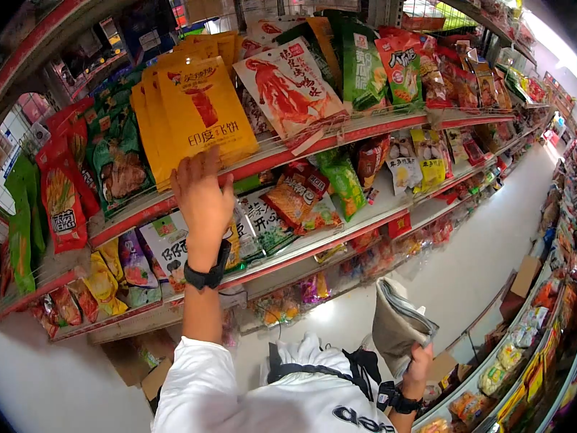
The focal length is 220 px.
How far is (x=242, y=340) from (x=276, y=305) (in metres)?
0.384

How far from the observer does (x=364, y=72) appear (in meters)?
0.370

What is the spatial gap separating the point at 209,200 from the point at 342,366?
0.447 metres

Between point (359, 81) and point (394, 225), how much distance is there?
27.74 inches

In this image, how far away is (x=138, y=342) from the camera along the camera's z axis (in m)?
0.989

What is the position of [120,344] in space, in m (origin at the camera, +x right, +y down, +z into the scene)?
(-1.097, 0.828, 0.957)

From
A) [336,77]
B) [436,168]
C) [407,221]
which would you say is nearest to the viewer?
[336,77]

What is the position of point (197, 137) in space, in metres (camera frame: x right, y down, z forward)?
(-0.159, -0.140, 0.351)

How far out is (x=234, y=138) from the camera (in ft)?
1.212

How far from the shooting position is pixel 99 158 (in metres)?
0.312

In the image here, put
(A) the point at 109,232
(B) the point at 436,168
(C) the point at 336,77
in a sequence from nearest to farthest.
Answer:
(A) the point at 109,232
(C) the point at 336,77
(B) the point at 436,168

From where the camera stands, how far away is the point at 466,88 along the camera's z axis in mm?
491

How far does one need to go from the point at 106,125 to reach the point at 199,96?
238 millimetres

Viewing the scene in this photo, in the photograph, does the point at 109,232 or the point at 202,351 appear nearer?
the point at 202,351

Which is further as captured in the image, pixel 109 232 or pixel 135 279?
pixel 135 279

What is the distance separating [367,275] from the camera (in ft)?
3.968

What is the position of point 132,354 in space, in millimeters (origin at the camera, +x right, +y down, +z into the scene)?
(-1049, 927, 1007)

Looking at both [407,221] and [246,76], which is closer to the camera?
[246,76]

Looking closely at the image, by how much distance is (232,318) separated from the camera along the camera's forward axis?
3.862ft

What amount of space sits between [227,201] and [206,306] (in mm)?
162

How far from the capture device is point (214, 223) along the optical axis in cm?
29.3

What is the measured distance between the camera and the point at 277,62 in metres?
0.366

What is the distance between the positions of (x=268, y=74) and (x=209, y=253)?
34.1 centimetres
